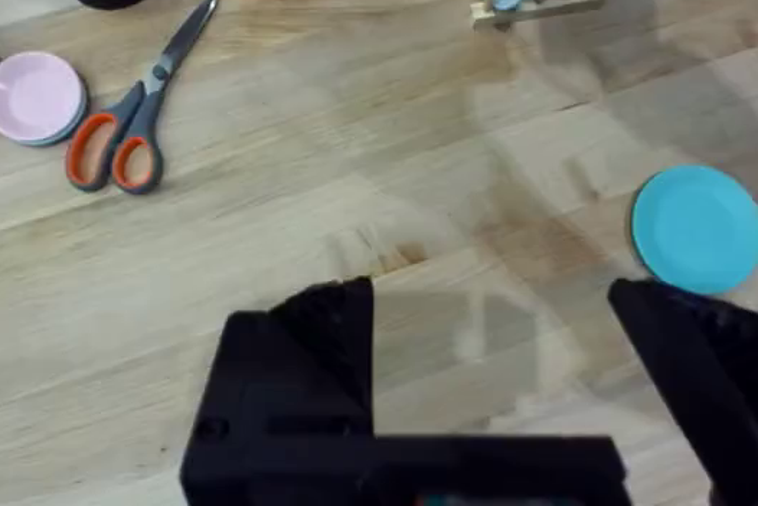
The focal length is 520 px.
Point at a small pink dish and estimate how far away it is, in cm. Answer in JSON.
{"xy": [33, 100], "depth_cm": 44.6}
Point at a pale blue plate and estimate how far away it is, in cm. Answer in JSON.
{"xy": [696, 219], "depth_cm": 46.0}
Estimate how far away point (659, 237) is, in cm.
45.6
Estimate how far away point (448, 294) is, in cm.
44.5
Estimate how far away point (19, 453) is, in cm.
41.1
